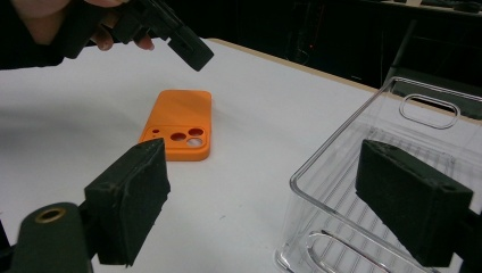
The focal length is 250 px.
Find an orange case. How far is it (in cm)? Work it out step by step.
Position in the image: (180, 117)
Edges: (146, 125), (210, 125)
Apparent span = 210 - 146 = 64 px
Real span ≈ 7.4 cm
Depth = focal length · real span / apparent span = 250 · 7.4 / 64 = 28.9 cm
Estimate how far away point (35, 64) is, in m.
0.228
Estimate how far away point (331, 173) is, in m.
0.228
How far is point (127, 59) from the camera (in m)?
0.494
